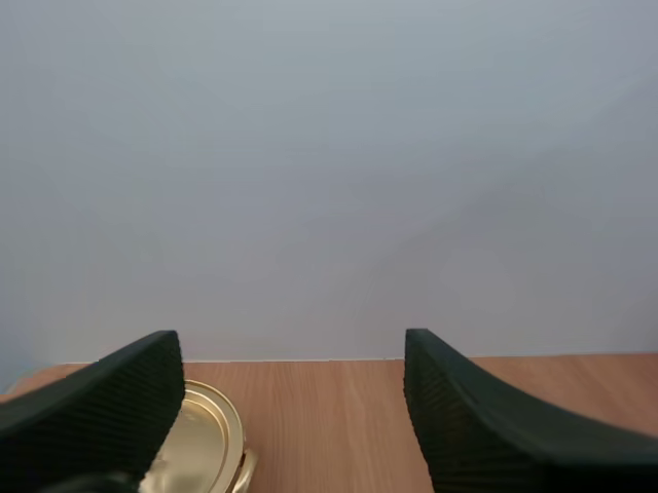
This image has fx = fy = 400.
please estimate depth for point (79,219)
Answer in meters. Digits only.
0.441
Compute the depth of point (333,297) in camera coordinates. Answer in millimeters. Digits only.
518
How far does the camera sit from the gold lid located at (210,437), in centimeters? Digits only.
35.7
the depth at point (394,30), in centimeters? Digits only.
37.5
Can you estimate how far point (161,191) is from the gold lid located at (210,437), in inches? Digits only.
10.0
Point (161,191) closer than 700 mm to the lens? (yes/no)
yes
